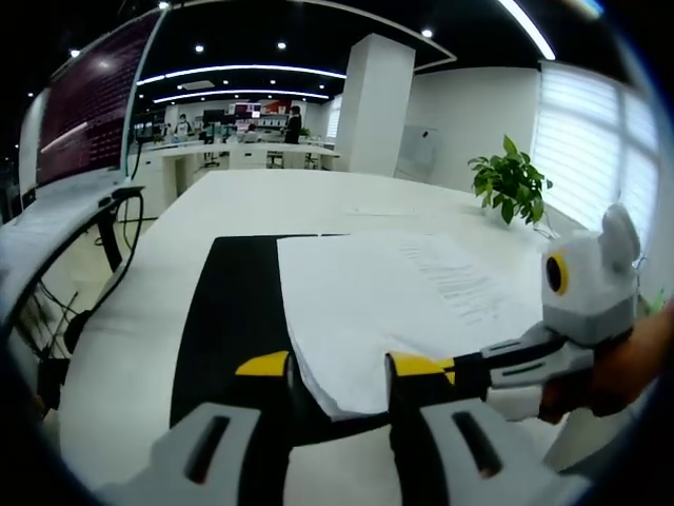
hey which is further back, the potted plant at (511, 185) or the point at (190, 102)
The point at (190, 102)
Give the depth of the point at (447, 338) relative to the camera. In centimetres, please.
20.4 centimetres
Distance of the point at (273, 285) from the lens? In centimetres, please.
25.9 centimetres
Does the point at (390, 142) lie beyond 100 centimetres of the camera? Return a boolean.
True
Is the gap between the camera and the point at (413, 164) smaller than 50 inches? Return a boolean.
False
